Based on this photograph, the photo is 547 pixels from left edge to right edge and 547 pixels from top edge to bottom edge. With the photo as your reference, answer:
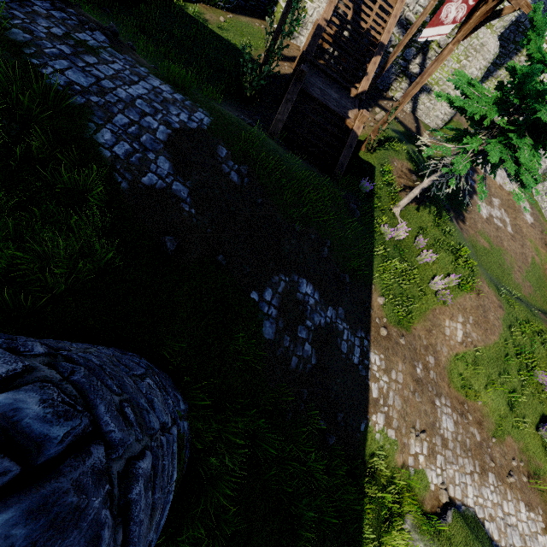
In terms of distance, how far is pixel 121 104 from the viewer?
5590mm

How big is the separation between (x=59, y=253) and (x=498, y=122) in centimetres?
1313

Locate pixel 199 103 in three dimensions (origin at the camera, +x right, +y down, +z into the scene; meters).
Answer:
(-2.00, -4.58, 7.39)

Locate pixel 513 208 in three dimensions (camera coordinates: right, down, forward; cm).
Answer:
(1959, -534, 2234)

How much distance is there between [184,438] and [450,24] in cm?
1390

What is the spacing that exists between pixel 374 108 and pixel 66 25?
53.9 ft

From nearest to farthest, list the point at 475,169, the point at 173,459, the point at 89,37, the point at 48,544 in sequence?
the point at 48,544
the point at 173,459
the point at 89,37
the point at 475,169

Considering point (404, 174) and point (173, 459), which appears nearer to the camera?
point (173, 459)

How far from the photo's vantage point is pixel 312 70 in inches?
478

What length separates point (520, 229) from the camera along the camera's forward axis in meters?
21.2

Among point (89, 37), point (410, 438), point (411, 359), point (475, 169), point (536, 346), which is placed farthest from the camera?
point (475, 169)

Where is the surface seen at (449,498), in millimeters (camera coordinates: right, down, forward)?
(5544, 7109, 8633)

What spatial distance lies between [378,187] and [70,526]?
14060mm

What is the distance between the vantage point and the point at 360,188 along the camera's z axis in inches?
474

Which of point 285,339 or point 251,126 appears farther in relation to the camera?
point 251,126

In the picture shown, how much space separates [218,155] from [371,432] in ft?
28.9

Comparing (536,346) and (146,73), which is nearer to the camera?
(146,73)

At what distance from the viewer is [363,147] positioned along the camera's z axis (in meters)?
13.4

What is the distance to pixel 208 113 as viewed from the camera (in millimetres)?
7297

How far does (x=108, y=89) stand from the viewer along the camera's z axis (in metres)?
5.57

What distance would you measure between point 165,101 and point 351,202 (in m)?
7.04

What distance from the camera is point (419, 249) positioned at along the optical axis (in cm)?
1307

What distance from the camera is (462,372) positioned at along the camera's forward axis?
1118 cm
